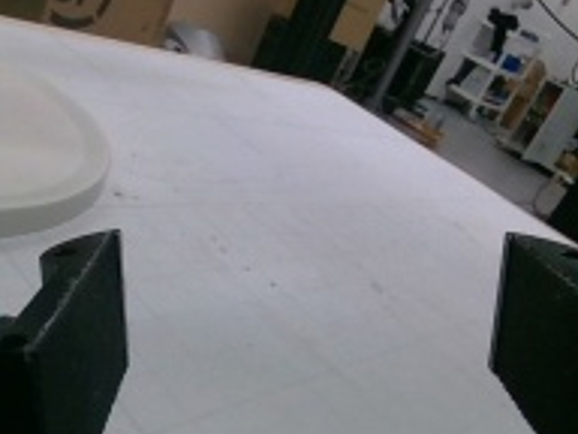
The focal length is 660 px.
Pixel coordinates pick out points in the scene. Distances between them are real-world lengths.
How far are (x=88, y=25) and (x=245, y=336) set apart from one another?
185.6 centimetres

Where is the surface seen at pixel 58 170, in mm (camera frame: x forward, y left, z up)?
(296, 106, 21)

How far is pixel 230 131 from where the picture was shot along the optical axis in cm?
51.5

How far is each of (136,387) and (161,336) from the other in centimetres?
3.3

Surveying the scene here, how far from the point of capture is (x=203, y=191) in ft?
1.261

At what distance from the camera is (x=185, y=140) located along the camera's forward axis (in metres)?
0.452

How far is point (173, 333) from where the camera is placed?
24.8 centimetres

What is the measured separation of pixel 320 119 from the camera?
0.704m

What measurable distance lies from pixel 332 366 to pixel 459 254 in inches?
9.97

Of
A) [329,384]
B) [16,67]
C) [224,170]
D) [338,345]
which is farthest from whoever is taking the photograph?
[224,170]

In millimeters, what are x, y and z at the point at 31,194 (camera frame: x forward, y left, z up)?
(266, 107, 9)

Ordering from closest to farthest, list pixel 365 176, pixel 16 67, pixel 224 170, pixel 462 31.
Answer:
pixel 16 67, pixel 224 170, pixel 365 176, pixel 462 31

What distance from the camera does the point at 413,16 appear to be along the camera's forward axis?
132.04 inches

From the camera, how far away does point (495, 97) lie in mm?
4333

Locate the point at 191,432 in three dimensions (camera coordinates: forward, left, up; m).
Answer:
(0.205, 0.031, -0.069)

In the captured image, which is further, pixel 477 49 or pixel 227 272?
pixel 477 49

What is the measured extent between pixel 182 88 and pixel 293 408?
15.04 inches

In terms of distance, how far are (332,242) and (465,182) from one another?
38.4cm

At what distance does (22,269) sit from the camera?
23.9 cm

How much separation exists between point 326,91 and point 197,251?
597 mm

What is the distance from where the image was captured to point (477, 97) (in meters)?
4.328

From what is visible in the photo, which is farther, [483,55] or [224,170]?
[483,55]
